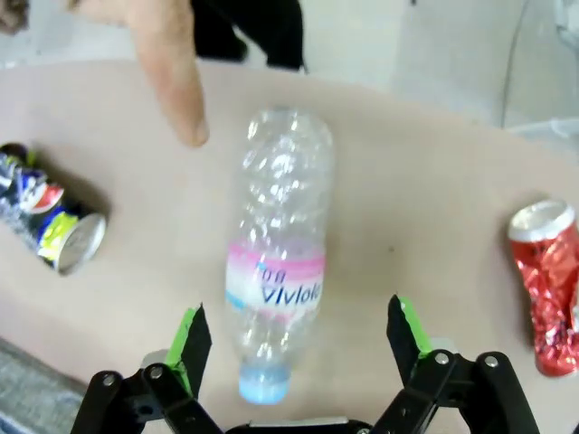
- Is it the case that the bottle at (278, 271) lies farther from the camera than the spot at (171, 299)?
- No
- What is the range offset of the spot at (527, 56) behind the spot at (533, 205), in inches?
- About 28.4 inches.
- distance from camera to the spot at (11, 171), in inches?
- Close to 6.8 inches.
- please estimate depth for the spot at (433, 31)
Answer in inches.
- The depth is 36.8 inches.
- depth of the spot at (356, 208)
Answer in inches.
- The depth is 7.9 inches.
